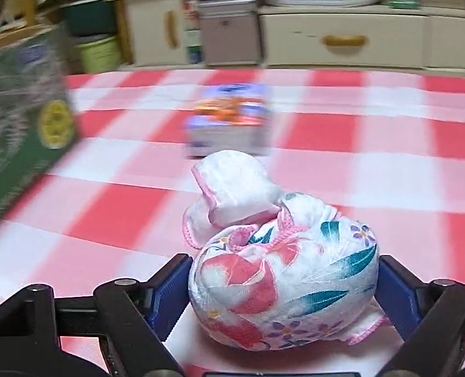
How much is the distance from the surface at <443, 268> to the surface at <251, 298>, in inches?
Roughly 3.7 inches.
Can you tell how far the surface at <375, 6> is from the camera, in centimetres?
Roughly 108.8 centimetres.
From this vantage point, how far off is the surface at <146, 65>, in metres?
Roughly 1.430 metres.
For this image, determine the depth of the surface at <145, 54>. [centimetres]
Roughly 140.3 centimetres.
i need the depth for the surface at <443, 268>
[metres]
Roughly 0.151 metres.
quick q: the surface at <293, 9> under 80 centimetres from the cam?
No.
